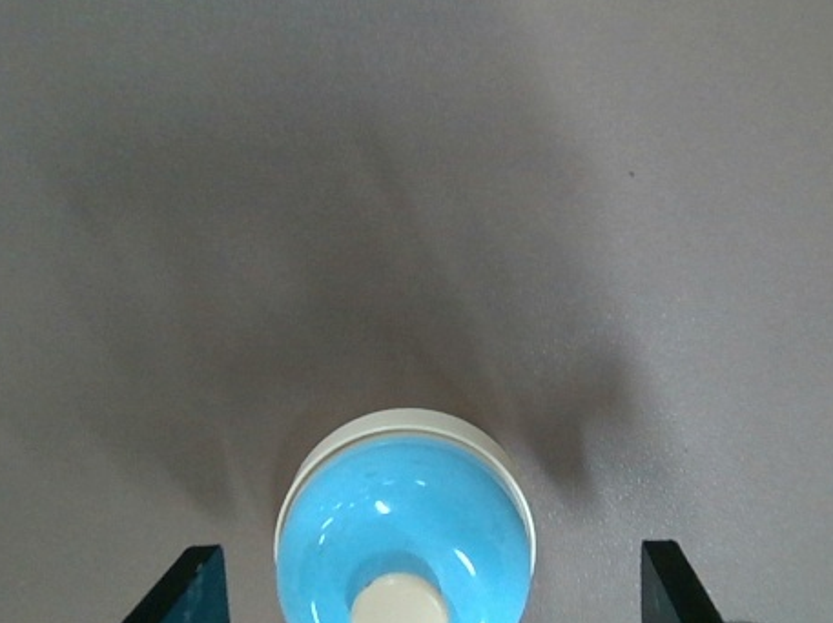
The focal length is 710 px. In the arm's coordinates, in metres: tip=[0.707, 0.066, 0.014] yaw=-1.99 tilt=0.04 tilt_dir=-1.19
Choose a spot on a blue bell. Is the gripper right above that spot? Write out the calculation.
Blue bell: pixel (405, 551)
Going straight down, the gripper lands at: (433, 554)
Error right in the image ≈ -0.005 m
Error up in the image ≈ 0.011 m
Image right, in the arm's axes = (cos(yaw), sin(yaw)) = (cos(-1.99), sin(-1.99)) = (-0.407, -0.913)
Image up, in the arm's axes = (-sin(yaw), cos(yaw)) = (0.913, -0.407)
Move = error right * image right + error up * image up = -0.005 * (-0.407, -0.913) + 0.011 * (0.913, -0.407) = (0.012, 0.000) m
Target = tip + move = (0.707, 0.066) + (0.012, 0.000) = (0.719, 0.066) m
Length of the move = sqrt(0.012^2 + 0.000^2) = 0.012 m
Lined up (within 0.02 m)? 0.012 < 0.02, so yes
